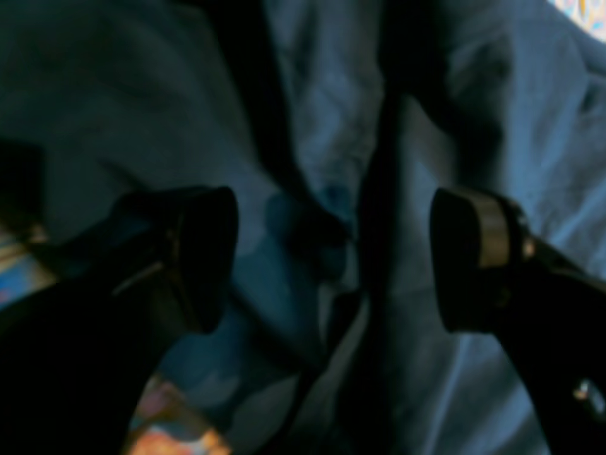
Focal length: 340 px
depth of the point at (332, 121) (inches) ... 6.2
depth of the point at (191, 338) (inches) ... 5.7
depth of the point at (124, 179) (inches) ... 5.2
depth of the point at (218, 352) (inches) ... 5.8
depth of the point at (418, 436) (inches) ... 6.5
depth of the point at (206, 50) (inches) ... 5.4
